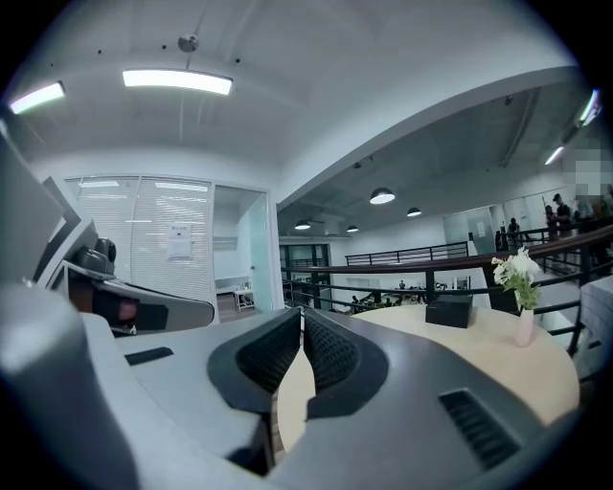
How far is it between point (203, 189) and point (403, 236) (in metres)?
6.939

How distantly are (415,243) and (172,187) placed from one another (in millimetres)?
7520

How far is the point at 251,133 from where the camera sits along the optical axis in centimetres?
226.8

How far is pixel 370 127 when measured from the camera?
1104mm

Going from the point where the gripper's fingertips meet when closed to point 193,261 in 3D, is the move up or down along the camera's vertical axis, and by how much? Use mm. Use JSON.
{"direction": "down", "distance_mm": 227}

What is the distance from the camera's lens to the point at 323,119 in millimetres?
1617

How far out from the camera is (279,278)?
2.350 metres

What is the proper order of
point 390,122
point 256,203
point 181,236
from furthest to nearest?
point 256,203, point 181,236, point 390,122

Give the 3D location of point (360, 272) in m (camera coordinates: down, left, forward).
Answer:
(0.301, -0.538, 1.312)

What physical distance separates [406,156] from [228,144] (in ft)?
13.413

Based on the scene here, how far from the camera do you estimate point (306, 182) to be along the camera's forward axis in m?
1.897

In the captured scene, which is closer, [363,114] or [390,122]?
[390,122]

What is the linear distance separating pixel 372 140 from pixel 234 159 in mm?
2112

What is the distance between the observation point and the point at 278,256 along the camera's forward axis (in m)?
2.399

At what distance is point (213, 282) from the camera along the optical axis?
5.754 feet

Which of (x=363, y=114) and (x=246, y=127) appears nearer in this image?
(x=363, y=114)

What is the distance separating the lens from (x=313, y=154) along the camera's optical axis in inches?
70.11

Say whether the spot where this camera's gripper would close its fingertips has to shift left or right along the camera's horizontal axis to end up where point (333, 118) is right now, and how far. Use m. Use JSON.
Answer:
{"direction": "right", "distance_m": 0.375}

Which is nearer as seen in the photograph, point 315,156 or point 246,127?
point 315,156

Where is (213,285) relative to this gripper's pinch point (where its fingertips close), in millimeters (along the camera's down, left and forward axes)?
(564, 1241, 1643)

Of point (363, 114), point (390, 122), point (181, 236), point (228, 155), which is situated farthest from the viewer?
point (228, 155)

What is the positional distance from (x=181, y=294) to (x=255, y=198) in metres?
1.927

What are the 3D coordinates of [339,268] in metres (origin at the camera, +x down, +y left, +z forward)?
(0.303, -0.387, 1.542)

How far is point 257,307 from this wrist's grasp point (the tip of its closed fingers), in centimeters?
325.1

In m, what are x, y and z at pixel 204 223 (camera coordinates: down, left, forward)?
(-0.242, 1.389, 1.781)

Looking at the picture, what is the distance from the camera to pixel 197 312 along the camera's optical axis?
0.127 metres

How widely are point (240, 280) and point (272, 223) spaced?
1.922 meters
